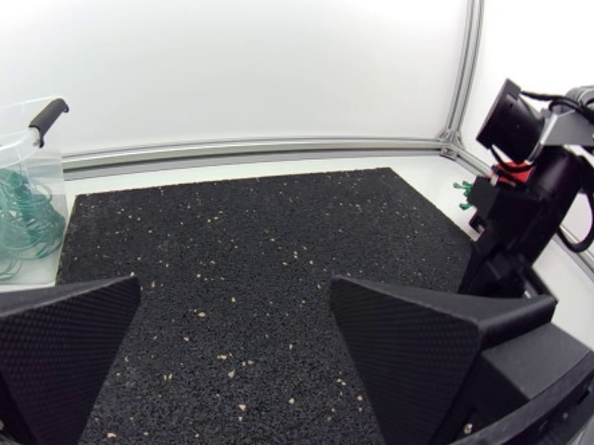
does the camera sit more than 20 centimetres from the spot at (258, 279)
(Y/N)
Y.

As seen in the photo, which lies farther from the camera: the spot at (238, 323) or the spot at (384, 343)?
spot at (238, 323)

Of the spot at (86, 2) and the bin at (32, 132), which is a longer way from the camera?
spot at (86, 2)

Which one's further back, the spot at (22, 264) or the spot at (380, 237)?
spot at (380, 237)

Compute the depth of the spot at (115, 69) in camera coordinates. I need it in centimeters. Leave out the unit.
39.9

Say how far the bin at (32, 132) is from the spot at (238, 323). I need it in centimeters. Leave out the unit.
25.8

